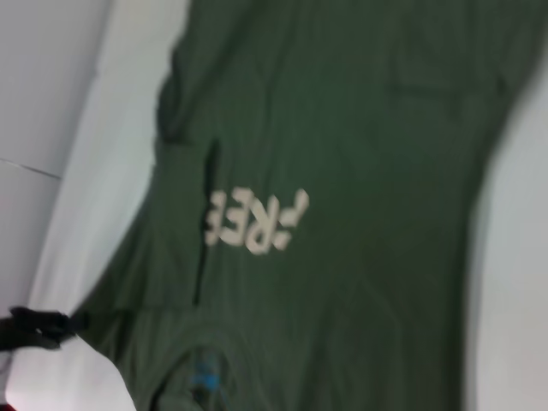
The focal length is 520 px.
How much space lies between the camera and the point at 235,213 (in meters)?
0.49

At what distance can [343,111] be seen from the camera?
16.30 inches

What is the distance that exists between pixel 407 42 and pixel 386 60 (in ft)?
0.06

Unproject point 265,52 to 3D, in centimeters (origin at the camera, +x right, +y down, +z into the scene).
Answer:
(-1.4, -15.9, 53.2)

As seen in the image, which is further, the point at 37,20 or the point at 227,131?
the point at 37,20

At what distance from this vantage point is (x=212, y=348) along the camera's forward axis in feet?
1.51

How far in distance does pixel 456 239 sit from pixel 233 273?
0.723ft

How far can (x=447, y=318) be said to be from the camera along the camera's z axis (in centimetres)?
30.1

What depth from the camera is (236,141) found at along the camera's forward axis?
52.6 cm

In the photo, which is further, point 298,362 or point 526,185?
point 298,362

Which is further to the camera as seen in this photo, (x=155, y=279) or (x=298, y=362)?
(x=155, y=279)

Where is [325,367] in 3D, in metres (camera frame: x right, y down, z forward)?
(0.032, 0.109, 0.356)

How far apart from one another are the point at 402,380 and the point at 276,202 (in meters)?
0.19

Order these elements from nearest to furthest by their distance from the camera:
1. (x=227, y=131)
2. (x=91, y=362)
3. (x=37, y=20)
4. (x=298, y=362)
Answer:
1. (x=298, y=362)
2. (x=227, y=131)
3. (x=91, y=362)
4. (x=37, y=20)

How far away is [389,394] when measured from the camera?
0.32m

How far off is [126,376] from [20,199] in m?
0.59

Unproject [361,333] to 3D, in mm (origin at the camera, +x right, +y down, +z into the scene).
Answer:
(54, 82, 341)

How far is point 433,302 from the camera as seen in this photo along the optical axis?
1.015ft

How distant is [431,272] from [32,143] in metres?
0.92

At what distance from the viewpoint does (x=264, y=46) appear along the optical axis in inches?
21.11

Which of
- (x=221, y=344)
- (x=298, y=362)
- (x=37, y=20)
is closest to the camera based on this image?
(x=298, y=362)

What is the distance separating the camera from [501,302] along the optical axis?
0.28 metres

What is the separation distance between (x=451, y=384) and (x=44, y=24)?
101.9 cm
